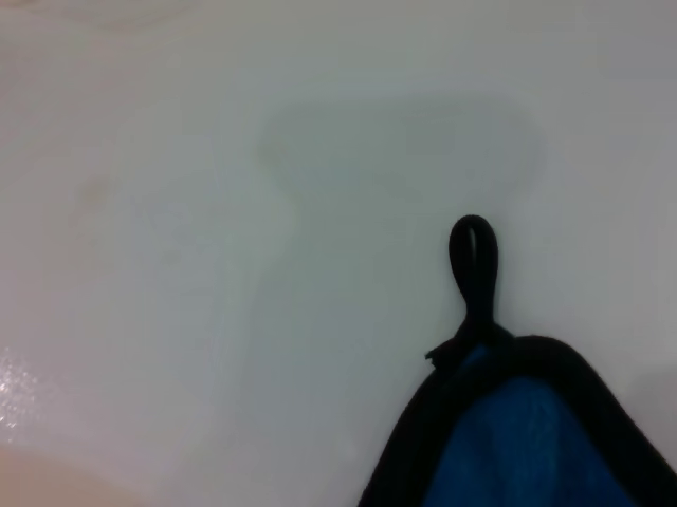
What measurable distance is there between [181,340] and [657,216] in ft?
0.543

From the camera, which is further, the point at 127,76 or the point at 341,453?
the point at 127,76

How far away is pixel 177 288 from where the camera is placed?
229mm

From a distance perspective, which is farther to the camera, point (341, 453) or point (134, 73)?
point (134, 73)

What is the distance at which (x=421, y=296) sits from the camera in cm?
21.5

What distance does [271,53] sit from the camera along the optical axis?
0.874 feet

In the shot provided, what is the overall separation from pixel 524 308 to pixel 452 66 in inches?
4.03

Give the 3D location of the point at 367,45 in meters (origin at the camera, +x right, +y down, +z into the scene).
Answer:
(0.009, -0.085, 0.261)

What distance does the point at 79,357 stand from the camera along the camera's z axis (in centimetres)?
22.4

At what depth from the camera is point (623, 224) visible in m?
0.215

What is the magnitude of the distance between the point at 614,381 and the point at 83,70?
0.789 feet

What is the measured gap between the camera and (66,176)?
10.06 inches

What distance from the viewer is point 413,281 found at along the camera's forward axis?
8.55 inches

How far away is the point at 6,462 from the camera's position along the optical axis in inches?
8.37

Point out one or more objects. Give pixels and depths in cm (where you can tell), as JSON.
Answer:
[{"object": "stain", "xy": [33, 481], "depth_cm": 20.9}, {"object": "rag", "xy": [530, 432]}]

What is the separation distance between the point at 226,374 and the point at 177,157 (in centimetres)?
9.1

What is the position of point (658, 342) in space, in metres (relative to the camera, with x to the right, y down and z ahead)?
(0.096, 0.027, 0.198)
